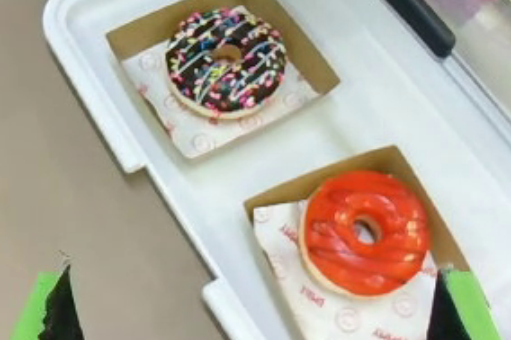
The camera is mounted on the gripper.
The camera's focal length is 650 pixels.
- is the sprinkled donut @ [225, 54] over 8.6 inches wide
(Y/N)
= N.
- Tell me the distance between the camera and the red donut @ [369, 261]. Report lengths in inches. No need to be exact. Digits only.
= 17
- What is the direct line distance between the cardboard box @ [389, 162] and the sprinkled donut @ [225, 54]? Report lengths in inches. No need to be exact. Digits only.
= 6
